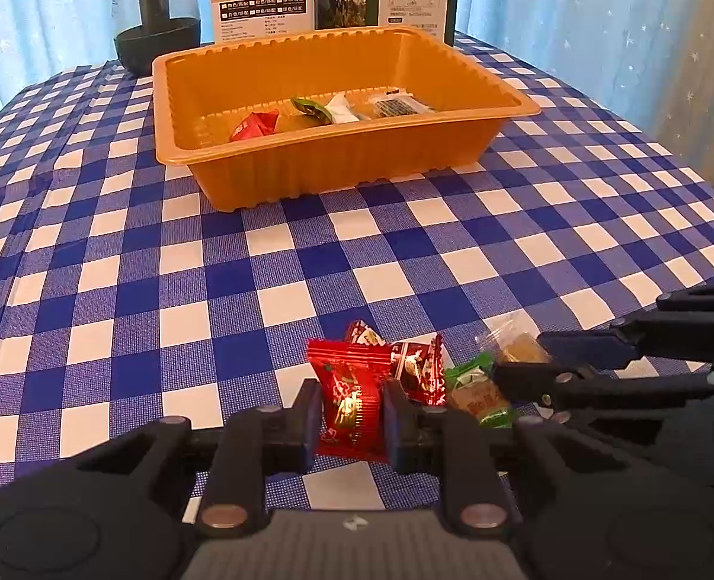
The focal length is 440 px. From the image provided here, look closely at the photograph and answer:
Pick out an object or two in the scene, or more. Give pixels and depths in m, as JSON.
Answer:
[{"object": "red wrapped candy", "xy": [346, 399], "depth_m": 0.149}, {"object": "orange tray", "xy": [337, 171], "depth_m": 0.297}]

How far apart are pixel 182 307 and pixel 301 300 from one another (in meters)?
0.068

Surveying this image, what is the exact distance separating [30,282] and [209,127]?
216 mm

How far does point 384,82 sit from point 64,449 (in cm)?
43.8

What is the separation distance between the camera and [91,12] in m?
0.660

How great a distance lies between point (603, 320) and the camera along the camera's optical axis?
0.235 metres

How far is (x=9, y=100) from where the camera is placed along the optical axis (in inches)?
29.16

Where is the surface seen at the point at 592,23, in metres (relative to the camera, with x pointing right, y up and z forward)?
(0.511, 0.573, 0.727)

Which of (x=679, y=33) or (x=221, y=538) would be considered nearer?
(x=221, y=538)

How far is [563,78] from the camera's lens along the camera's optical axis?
837 millimetres

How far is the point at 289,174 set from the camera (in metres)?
0.281

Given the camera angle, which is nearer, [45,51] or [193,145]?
[193,145]

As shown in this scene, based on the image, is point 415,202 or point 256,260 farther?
point 415,202

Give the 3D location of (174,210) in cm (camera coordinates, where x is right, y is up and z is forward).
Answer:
(-13.0, 5.6, 29.3)

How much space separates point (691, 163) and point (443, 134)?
115.7 centimetres

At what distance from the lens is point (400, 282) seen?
0.828ft

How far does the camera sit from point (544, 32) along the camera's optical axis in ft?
2.527

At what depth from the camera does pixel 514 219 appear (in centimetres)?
30.1
